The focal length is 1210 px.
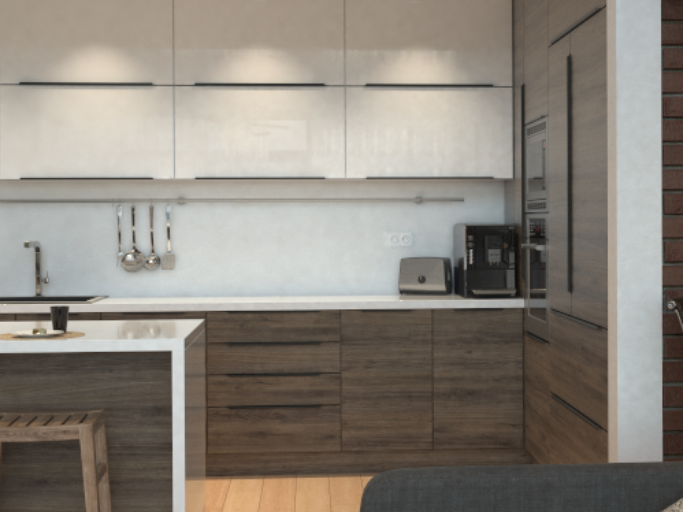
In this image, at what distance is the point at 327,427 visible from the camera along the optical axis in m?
5.94

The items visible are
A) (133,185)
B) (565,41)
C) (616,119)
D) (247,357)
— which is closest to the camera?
(616,119)

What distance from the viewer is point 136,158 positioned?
614cm

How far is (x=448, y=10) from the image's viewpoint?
6161 mm

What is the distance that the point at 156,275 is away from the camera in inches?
255

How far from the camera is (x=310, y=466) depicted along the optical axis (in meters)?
5.98

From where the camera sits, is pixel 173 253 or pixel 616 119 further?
pixel 173 253

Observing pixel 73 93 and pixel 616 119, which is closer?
pixel 616 119

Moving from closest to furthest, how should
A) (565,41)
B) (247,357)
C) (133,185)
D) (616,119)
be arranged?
1. (616,119)
2. (565,41)
3. (247,357)
4. (133,185)

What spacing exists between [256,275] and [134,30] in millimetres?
1414

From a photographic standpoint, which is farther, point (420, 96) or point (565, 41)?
point (420, 96)

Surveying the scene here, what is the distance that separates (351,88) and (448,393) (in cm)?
161

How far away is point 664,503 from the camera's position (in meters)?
2.83

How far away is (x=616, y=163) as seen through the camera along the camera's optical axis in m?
4.12

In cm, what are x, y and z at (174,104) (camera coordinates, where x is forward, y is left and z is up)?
(616, 84, 76)

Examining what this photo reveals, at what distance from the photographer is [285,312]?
5918 millimetres

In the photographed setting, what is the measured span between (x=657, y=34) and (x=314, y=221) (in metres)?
2.74

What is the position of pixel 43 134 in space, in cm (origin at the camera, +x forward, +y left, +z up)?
(613, 148, 61)

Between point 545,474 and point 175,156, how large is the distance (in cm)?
370

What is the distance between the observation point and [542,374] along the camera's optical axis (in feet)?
18.0

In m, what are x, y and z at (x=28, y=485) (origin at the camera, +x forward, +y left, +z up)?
(4.32, 1.09, -0.80)

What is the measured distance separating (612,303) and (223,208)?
2.80m

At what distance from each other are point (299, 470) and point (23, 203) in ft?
6.63
